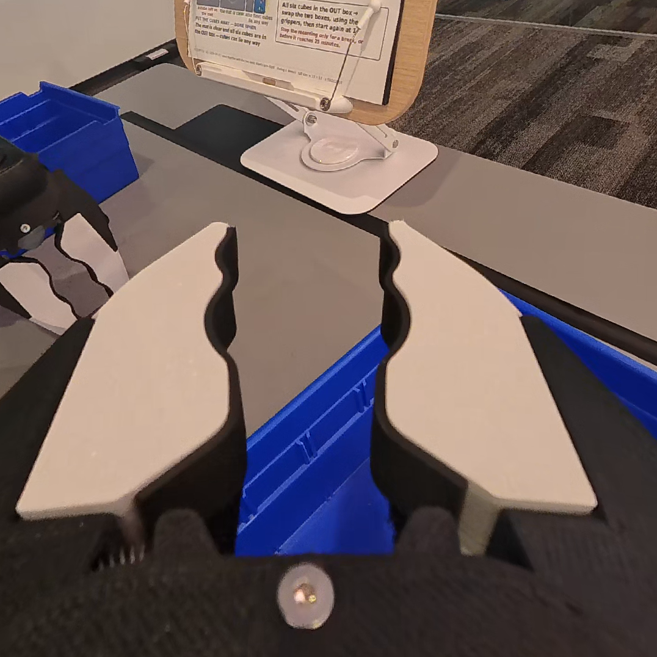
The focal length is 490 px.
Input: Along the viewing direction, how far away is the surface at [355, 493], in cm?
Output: Approx. 34.9 centimeters.
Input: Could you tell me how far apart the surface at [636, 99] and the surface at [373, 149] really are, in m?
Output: Approx. 1.841 meters.
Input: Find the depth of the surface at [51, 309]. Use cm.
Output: Approx. 35.3 centimeters.
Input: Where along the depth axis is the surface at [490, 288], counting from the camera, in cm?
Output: Approx. 10.2 centimeters.
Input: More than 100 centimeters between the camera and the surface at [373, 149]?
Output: No.
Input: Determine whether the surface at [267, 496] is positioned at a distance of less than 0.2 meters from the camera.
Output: No.
